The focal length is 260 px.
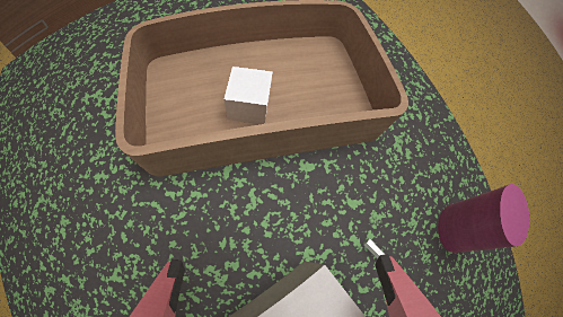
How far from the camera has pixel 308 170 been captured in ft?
0.726

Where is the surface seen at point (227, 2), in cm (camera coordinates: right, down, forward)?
(-6.3, -19.8, 28.5)

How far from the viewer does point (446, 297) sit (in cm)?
19.6

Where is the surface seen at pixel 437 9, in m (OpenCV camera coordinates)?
(1.138, -1.060, 1.438)

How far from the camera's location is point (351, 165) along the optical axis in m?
0.228

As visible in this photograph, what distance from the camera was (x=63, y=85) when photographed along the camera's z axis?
222 mm

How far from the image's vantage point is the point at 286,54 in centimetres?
25.9

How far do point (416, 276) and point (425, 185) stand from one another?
88 millimetres

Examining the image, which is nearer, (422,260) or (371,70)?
(422,260)

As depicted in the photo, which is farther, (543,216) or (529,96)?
(529,96)

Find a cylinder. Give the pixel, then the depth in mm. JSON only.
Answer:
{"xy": [485, 221], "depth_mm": 158}

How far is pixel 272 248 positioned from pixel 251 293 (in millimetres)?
40

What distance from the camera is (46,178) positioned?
18.5 cm

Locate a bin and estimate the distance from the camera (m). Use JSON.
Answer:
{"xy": [274, 37], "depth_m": 0.263}

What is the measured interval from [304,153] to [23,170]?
0.301 metres

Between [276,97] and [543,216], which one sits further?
[543,216]

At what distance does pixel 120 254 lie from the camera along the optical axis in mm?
176

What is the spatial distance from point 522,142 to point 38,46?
207.9 centimetres

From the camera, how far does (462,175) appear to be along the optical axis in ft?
0.794
